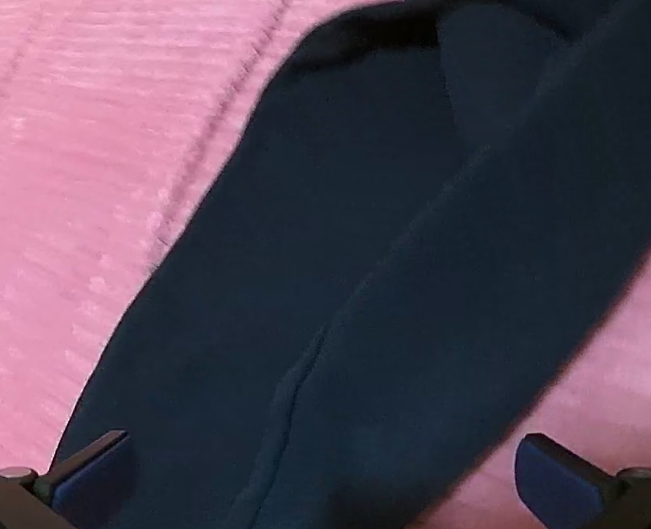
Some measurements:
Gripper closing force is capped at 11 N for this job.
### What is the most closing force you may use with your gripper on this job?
I may use at most 11 N of closing force.

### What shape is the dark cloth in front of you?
Long and strip-like, with a fold

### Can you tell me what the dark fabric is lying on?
The dark fabric is lying on a pink textured cloth surface.

### Ranking the spot at pixel <537, 355> and the pink ribbed bed cover located at <60, 103> by distance from the camera, which comes out farther?
The pink ribbed bed cover located at <60, 103>.

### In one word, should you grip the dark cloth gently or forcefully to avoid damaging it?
Gently

